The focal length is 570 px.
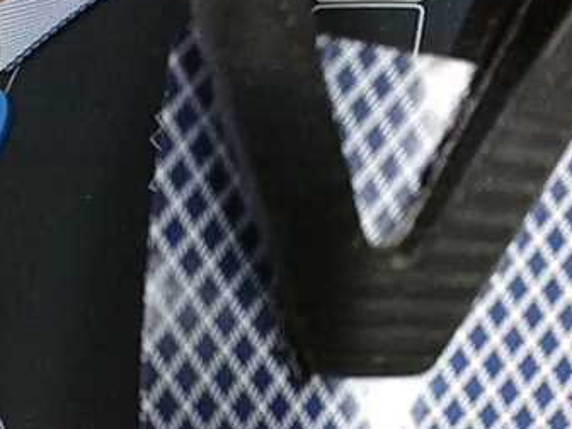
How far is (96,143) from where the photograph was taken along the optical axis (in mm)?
245

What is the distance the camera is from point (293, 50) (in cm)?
4.9

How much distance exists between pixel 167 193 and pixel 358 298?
2.3 cm

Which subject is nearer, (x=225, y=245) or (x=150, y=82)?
(x=225, y=245)

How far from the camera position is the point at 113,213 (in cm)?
22.9

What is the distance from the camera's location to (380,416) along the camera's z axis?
2.27 inches

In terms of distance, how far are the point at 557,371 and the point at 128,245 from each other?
0.189 metres

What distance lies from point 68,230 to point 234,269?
19.6 cm

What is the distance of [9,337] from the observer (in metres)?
0.232

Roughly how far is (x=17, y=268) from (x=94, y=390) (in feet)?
0.237

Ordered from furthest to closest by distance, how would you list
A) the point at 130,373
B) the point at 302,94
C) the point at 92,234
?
1. the point at 92,234
2. the point at 130,373
3. the point at 302,94

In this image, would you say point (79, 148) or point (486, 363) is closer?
point (486, 363)

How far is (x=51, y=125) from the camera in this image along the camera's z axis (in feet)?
0.854

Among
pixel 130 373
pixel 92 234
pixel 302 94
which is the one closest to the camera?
pixel 302 94

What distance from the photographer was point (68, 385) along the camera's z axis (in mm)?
213

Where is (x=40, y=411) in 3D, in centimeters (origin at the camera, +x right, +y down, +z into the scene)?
(-10.5, 7.7, 21.5)

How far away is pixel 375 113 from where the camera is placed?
59 millimetres

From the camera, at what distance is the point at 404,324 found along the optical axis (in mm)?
57

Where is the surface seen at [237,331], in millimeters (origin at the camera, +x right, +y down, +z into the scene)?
(-5, 12, 60)

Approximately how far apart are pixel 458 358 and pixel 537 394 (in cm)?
1.0

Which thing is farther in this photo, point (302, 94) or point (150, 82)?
point (150, 82)

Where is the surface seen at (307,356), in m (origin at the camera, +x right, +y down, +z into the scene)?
(0.002, 0.015, 0.058)
